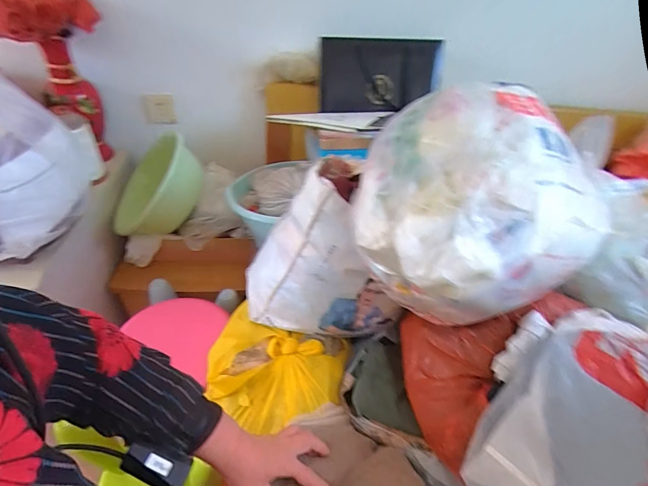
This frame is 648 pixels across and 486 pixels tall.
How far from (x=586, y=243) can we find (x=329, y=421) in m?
0.46

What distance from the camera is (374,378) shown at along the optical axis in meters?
0.61

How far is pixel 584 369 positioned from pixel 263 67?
3.333 ft

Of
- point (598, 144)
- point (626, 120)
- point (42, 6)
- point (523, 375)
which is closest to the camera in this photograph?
point (523, 375)

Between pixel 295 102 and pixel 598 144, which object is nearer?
pixel 598 144

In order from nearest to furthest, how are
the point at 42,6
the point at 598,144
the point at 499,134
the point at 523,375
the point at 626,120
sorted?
the point at 499,134 → the point at 523,375 → the point at 598,144 → the point at 42,6 → the point at 626,120

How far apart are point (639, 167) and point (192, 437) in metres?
1.34

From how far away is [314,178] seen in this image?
622 millimetres

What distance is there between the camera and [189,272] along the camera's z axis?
3.838ft

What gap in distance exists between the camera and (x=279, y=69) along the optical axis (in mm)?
1011

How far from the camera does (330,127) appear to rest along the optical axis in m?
0.89

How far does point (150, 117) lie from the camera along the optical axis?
124.3 centimetres

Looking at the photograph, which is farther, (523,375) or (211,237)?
(211,237)

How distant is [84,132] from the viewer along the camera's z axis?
97.9 centimetres

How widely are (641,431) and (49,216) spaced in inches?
40.82

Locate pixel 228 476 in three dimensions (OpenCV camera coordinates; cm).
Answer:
(-11.1, 27.2, 40.8)

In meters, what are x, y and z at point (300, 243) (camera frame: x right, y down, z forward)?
(-0.042, 0.000, 0.626)

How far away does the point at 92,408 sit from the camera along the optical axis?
0.36m

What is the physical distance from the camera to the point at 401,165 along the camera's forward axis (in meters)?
0.43

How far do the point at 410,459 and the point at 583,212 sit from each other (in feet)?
1.36

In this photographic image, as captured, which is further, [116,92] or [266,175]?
[116,92]

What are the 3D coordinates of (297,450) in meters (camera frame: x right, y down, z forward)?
(-0.036, 0.282, 0.476)

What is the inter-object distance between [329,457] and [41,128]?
0.86m
